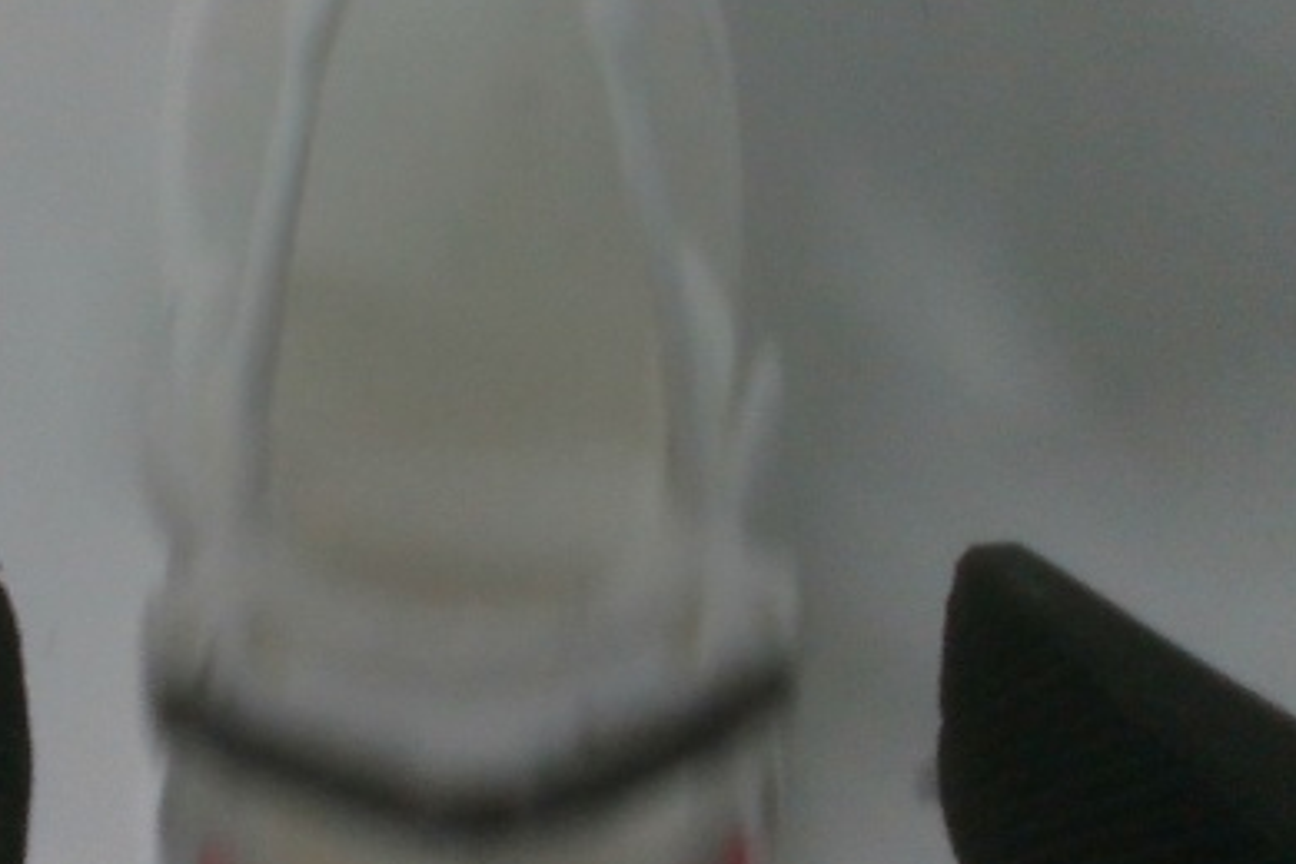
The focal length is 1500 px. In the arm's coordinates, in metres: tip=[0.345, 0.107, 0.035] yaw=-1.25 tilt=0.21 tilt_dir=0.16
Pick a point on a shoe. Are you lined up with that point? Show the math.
Shoe: at (450, 324)
Where the gripper would land: (472, 521)
Error right in the image: about -0.002 m
Error up in the image: about 0.021 m
Image right, in the arm's axes = (cos(yaw), sin(yaw)) = (cos(-1.25), sin(-1.25)) = (0.315, -0.949)
Image up, in the arm's axes = (-sin(yaw), cos(yaw)) = (0.949, 0.315)
Move = error right * image right + error up * image up = -0.002 * (0.315, -0.949) + 0.021 * (0.949, 0.315) = (0.019, 0.009) m
Target = tip + move = (0.345, 0.107) + (0.019, 0.009) = (0.364, 0.116) m
Length of the move = sqrt(0.019^2 + 0.009^2) = 0.021 m
Lined up (within 0.02 m)? 0.021 >= 0.02, so no
